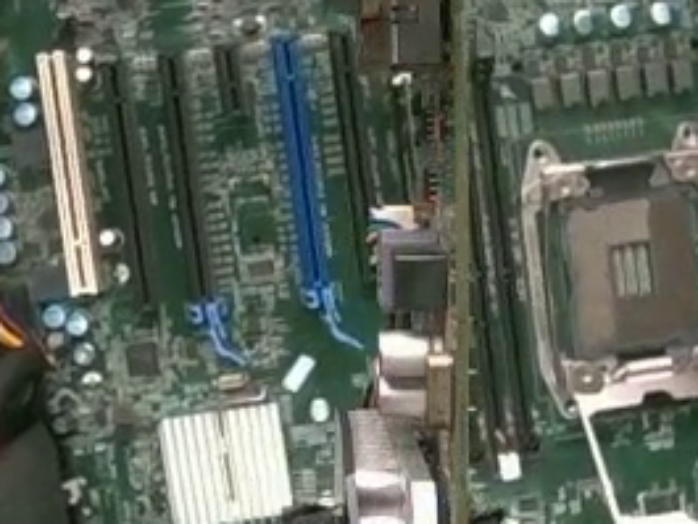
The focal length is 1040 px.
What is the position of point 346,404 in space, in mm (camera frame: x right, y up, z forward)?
(-1, -52, 381)

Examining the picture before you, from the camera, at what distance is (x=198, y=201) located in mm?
373

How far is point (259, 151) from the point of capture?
0.375 metres

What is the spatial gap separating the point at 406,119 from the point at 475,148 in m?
0.027

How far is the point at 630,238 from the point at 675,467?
0.289 ft

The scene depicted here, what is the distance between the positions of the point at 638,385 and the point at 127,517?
19.2 centimetres

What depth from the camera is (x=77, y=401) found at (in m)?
0.378

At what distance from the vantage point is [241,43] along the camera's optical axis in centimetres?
37.2

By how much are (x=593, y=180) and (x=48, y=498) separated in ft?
0.722

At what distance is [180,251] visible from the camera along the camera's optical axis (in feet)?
1.232

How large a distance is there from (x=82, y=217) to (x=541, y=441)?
185 mm

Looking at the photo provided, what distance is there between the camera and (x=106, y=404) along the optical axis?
0.378 metres

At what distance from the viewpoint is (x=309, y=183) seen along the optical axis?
369 millimetres

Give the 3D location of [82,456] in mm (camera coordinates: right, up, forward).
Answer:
(-97, -71, 380)

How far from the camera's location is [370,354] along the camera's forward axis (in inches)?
14.96

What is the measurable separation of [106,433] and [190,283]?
2.49 inches

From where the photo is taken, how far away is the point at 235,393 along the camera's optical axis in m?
0.378

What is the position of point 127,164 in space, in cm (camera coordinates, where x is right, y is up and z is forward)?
(-8.0, 3.5, 37.1)
